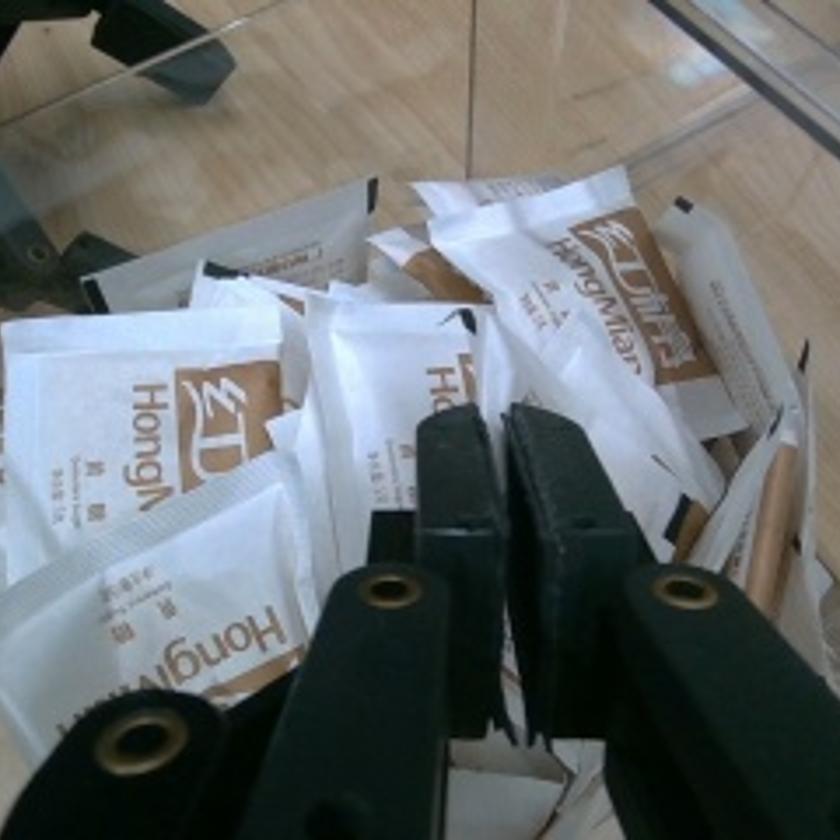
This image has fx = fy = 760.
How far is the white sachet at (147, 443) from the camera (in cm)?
13.0
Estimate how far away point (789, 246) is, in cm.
23.3
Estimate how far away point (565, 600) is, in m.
0.07
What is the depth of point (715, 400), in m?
0.15
